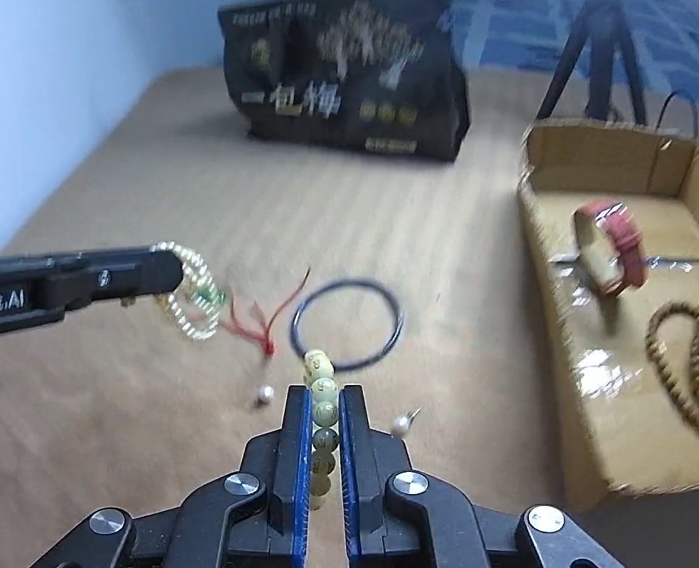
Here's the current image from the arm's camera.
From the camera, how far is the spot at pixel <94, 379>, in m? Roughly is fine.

0.28 m

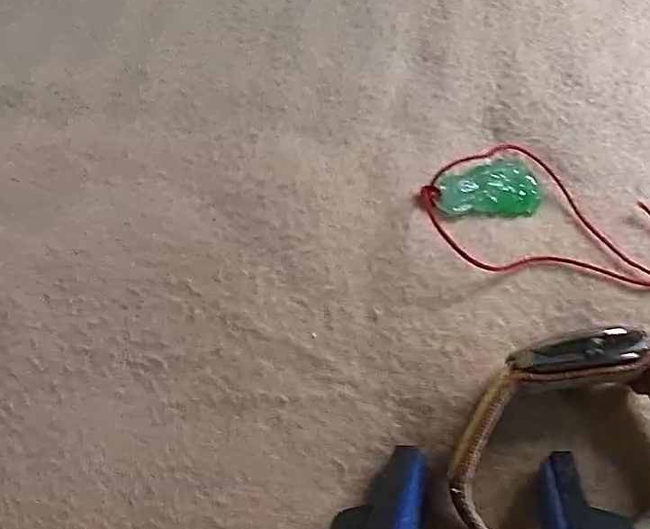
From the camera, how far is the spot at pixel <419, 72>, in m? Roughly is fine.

0.15 m

